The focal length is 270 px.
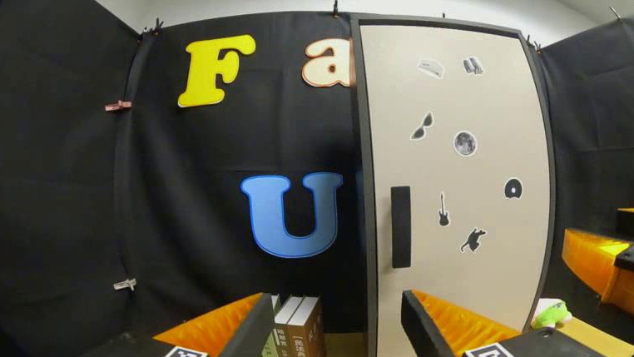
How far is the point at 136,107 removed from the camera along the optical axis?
2.493 feet

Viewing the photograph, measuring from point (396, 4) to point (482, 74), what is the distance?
0.796 meters

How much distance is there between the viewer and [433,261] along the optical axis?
1.322ft

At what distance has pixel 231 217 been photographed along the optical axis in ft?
2.751

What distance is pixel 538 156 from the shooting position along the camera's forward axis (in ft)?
1.245

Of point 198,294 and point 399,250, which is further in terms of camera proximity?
point 198,294

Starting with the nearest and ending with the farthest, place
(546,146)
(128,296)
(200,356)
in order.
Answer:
(200,356)
(546,146)
(128,296)

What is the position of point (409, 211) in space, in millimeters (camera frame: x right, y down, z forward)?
(139, 58, 380)

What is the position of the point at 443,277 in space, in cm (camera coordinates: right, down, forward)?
(21.9, 20.1, 40.2)

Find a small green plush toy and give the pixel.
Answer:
[551, 313]

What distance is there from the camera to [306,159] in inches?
33.53

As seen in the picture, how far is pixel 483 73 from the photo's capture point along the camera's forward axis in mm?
395

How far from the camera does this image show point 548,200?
0.370m

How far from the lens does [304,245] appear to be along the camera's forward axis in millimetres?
849

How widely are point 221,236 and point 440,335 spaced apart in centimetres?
84.8

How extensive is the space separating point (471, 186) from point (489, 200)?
1.88 inches

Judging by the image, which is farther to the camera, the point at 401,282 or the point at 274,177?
the point at 274,177

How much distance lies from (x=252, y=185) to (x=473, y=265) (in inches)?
26.61
